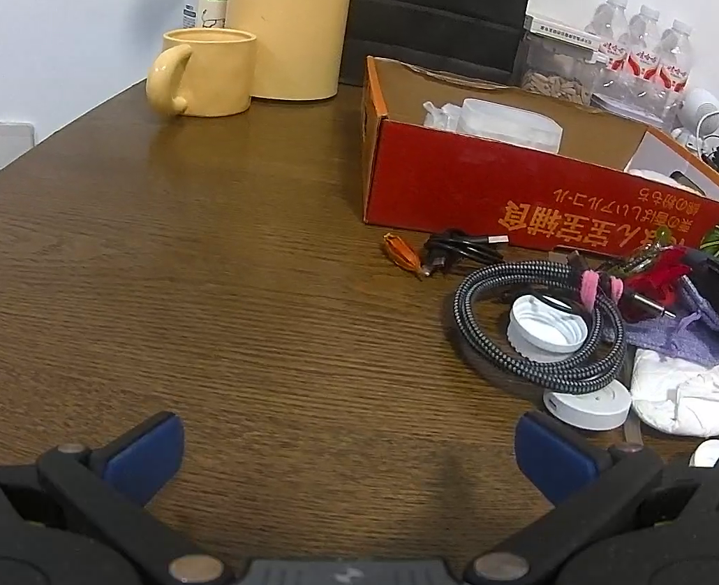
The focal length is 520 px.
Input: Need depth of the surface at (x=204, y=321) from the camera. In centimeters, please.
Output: 23.5 cm.
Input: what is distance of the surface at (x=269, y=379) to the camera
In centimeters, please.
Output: 21.2 cm.
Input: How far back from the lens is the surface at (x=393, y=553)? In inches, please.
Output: 6.2 in.
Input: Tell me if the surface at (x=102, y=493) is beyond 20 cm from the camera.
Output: No.
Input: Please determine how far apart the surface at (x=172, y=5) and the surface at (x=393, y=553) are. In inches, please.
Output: 32.7 in.
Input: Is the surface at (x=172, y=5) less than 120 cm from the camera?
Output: Yes.
